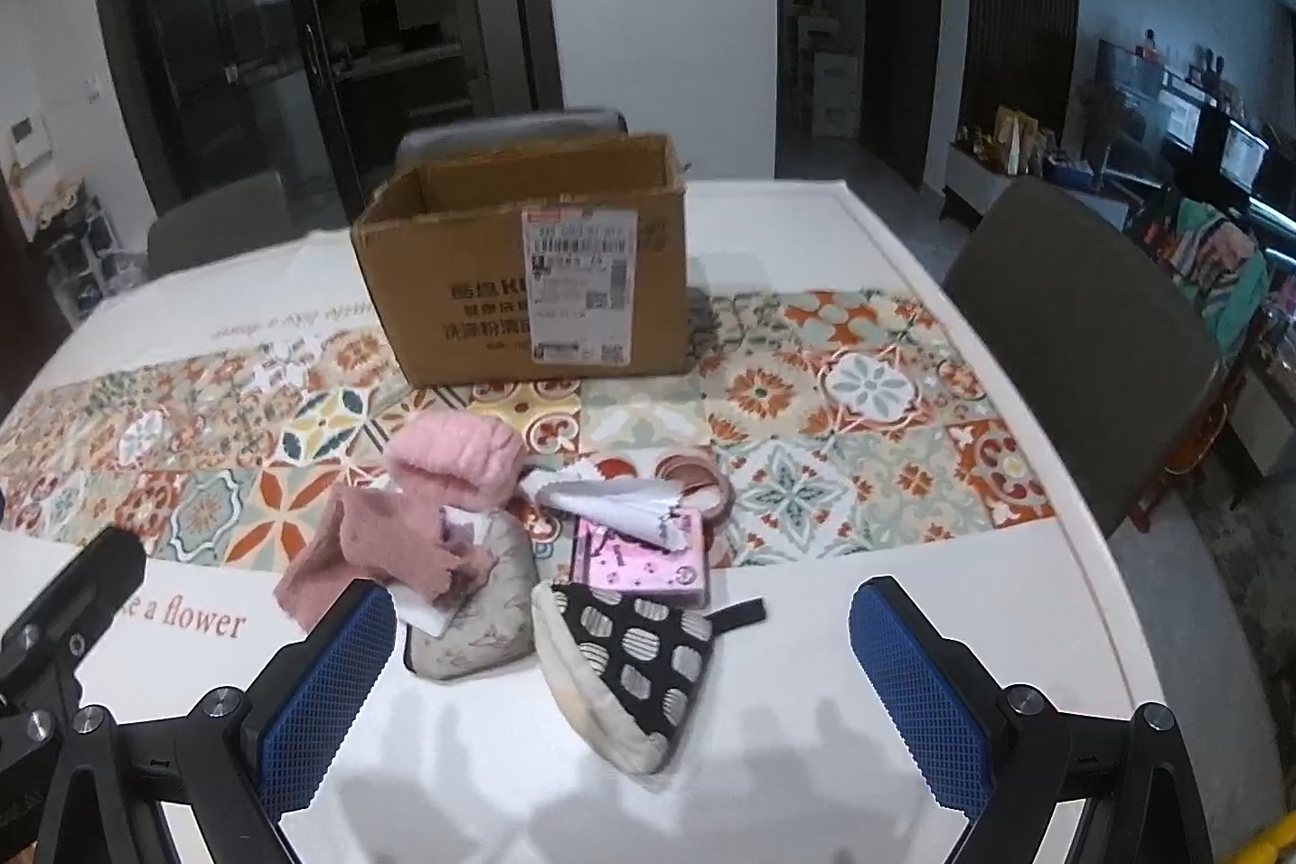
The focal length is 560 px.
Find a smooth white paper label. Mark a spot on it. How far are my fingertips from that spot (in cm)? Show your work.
Where the fingertips would meet: pixel (625, 573), depth ≈ 12.9 cm
Smooth white paper label: pixel (579, 255), depth ≈ 35.4 cm
Ahead = object depth − fingertip depth = 35.4 − 12.9 = 22.5 cm
Right of the fingertips ≈ -2.8 cm
Down from the fingertips ≈ -14.4 cm
Total distance = √(ahead² + right² + down²) = √(22.5² + (-2.8)² + (-14.4)²) = 26.9 cm
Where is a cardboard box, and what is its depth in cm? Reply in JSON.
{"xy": [439, 247], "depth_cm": 34.8}
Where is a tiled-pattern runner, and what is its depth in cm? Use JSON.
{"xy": [850, 430], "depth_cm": 37.3}
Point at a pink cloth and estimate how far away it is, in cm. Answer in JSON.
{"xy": [459, 459], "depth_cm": 31.7}
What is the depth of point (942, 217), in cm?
221.7
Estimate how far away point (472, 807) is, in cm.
21.7
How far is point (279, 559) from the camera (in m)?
0.33
